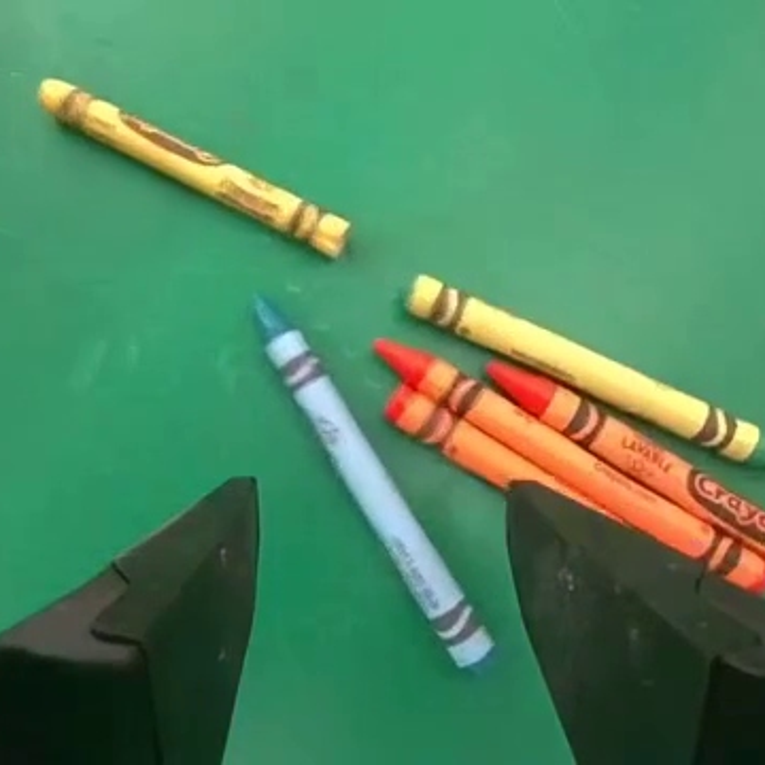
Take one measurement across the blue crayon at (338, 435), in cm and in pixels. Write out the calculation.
Actual span ≈ 8.9 cm
Edge pixels: (255, 301), (479, 662)
Span in the image = sqrt((479 - 255)^2 + (662 - 301)^2) = 425 px
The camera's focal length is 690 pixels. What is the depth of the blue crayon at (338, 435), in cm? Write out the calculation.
Depth = focal length * actual span / span in the image = 690 * 8.9 / 425 = 14.4 cm
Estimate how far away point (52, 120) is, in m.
0.163
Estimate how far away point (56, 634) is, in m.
0.060
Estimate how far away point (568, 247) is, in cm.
15.3
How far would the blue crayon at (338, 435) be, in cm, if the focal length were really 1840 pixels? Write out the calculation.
Depth = focal length * actual span / span in the image = 1840 * 8.9 / 425 = 38.5 cm
